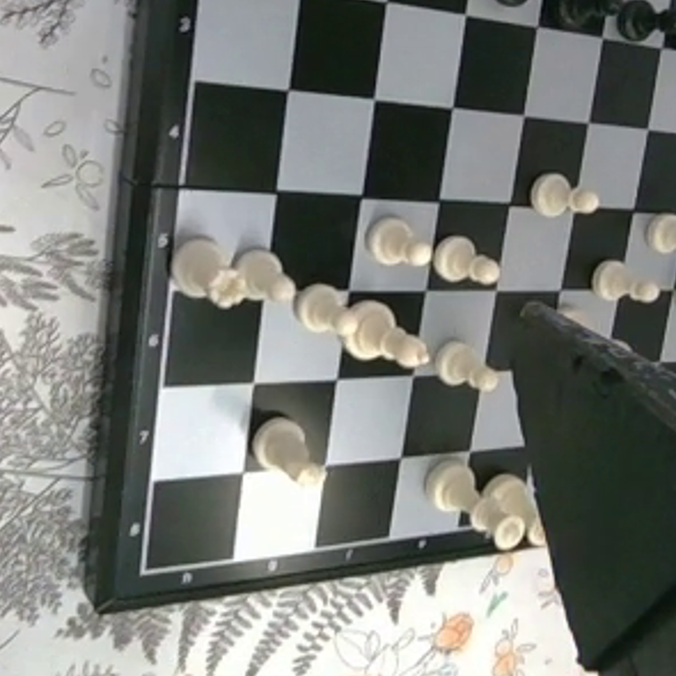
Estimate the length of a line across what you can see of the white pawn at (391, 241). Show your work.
Real size ≈ 1.9 cm
Opposite edges: (367, 241), (425, 241)
Size in the image = 425 - 367 = 58 px
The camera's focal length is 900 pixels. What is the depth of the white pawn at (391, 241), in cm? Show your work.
Depth = focal length × real size / size in the image = 900 × 1.9 / 58 = 29.5 cm
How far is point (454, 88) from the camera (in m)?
0.31
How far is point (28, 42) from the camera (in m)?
0.26
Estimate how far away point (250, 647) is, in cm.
33.6
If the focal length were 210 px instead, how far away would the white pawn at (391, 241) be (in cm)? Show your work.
Depth = focal length × real size / size in the image = 210 × 1.9 / 58 = 6.9 cm
